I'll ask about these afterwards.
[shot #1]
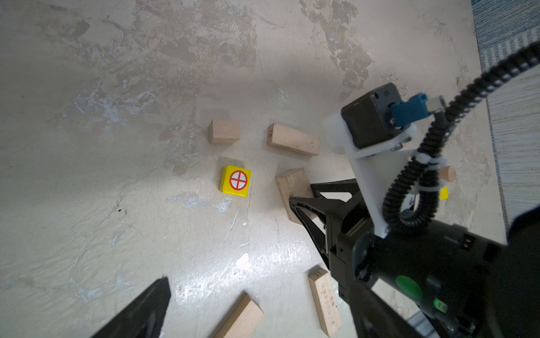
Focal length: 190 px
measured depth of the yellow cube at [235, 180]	21.1 cm
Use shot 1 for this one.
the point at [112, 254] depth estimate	18.1 cm
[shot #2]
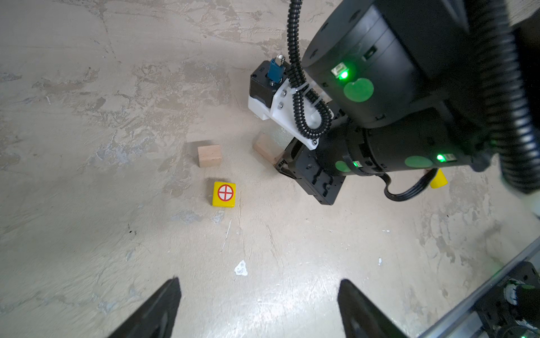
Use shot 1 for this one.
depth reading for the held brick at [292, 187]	22.9 cm
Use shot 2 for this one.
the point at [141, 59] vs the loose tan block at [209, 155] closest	the loose tan block at [209, 155]
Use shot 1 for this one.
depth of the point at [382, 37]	36.4 cm
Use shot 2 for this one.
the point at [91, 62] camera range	27.3 cm
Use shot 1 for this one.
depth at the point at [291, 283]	25.1 cm
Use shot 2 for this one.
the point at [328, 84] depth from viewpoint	11.4 cm
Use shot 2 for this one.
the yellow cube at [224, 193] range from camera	25.0 cm
